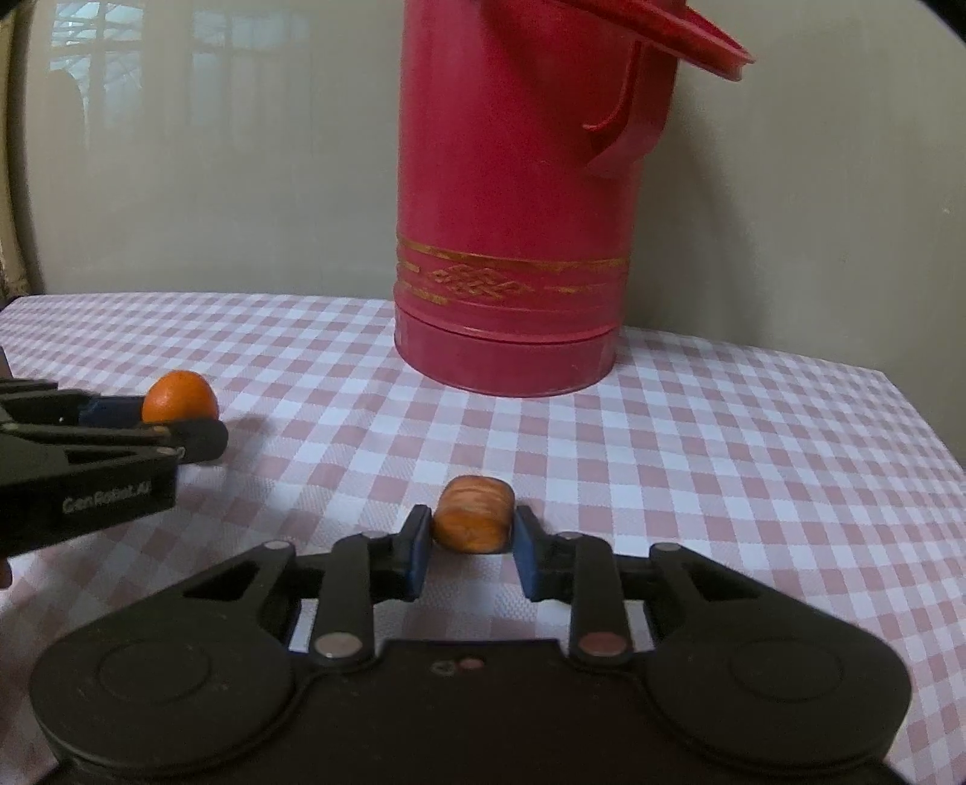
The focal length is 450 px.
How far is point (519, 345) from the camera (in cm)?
23.3
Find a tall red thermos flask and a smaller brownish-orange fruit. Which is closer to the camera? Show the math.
Tall red thermos flask: pixel (535, 107), depth ≈ 16.6 cm
Smaller brownish-orange fruit: pixel (474, 511), depth ≈ 13.6 cm
Depths: 13.6 < 16.6
Closer to the camera: smaller brownish-orange fruit
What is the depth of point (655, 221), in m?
0.316
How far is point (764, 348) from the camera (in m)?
0.354
